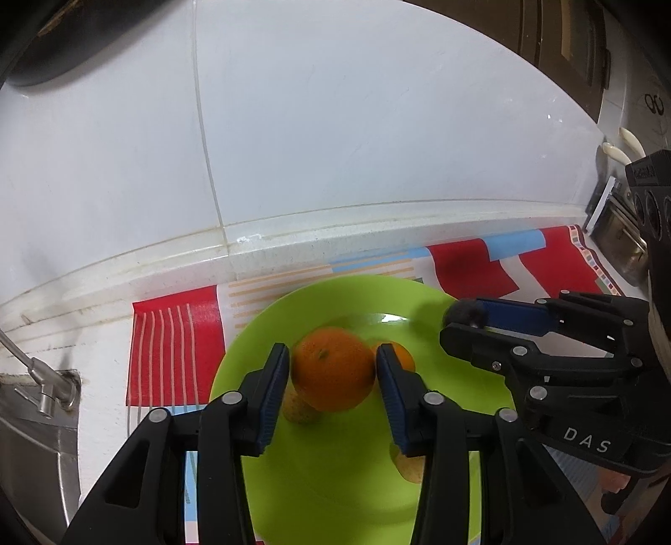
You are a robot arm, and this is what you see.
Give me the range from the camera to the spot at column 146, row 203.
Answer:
14.9 cm
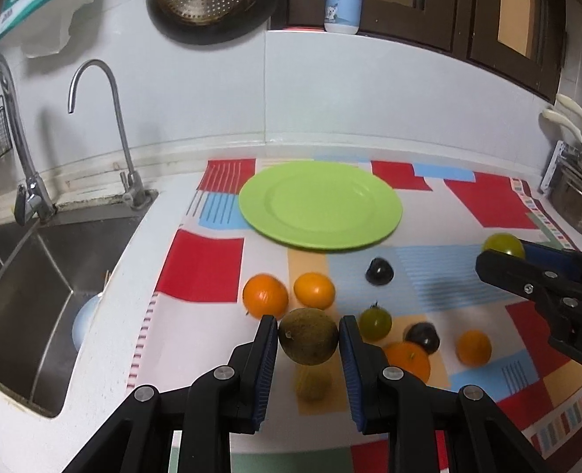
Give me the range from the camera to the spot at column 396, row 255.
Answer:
28.8 cm
